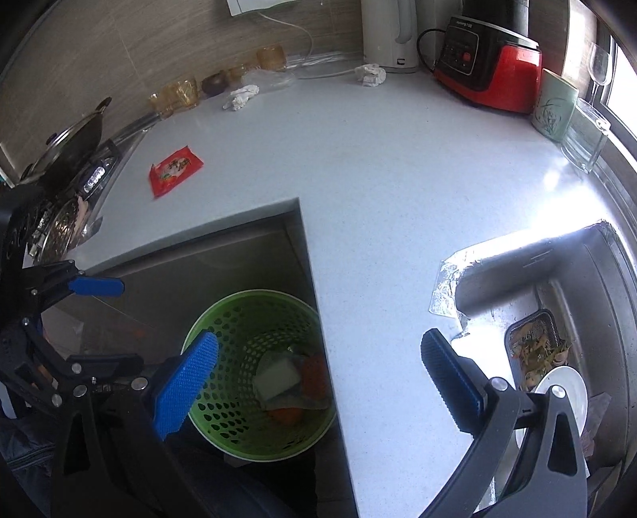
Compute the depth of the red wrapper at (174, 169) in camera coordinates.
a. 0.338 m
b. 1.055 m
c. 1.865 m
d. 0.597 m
a

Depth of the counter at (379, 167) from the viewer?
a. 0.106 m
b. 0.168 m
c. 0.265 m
c

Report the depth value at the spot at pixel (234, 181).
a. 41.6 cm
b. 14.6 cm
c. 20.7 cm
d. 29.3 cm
d

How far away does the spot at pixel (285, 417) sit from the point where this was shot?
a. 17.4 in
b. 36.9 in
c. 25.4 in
a

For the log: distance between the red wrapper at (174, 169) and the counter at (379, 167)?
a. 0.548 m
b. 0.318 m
b

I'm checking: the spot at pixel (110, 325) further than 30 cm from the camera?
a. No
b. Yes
b

